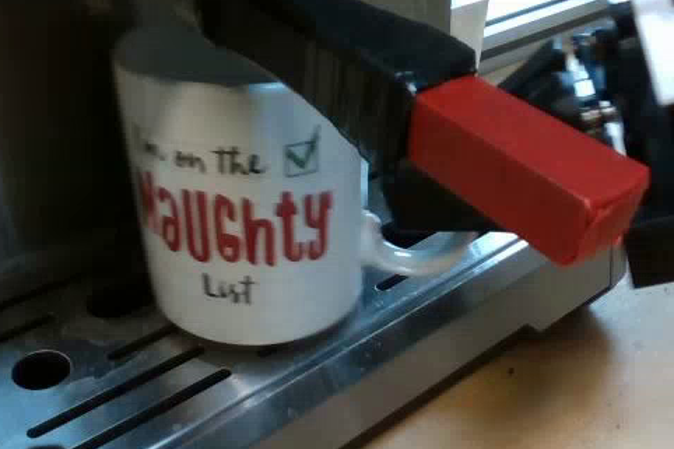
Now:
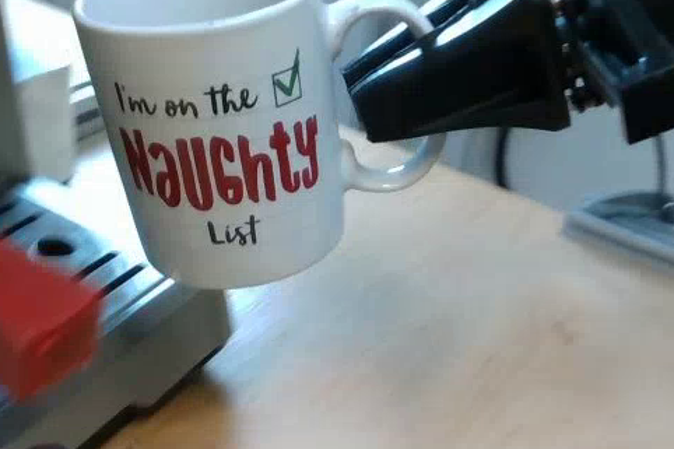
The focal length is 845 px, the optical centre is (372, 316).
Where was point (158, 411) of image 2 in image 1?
[544, 341]
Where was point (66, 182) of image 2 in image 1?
hidden
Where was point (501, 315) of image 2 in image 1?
out of view
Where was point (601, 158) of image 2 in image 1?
out of view
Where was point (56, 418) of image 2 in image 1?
[464, 326]
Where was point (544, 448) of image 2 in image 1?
out of view
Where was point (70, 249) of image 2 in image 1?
hidden
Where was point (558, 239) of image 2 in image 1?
out of view
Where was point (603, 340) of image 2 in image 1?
out of view
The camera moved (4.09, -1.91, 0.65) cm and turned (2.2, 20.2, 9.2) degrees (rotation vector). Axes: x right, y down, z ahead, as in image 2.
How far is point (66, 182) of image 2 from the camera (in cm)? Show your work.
Same point in image 1: hidden, so can't triangulate
Estimated depth ≈ 55.6 cm
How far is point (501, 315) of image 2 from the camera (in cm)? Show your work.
Same point in image 1: out of view, so can't triangulate
Estimated depth ≈ 52.8 cm
